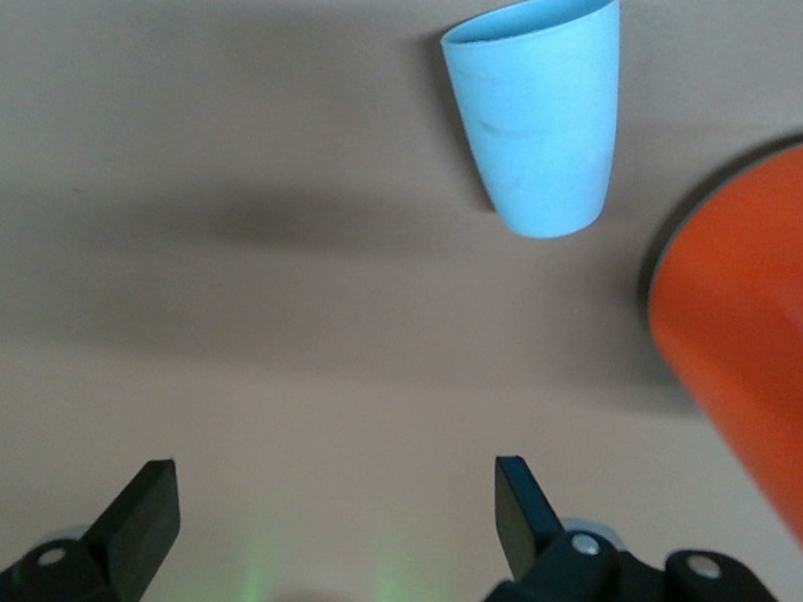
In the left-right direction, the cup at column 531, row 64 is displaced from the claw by 7.7 cm to the right.
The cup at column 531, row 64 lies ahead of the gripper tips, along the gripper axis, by 7.2 cm.
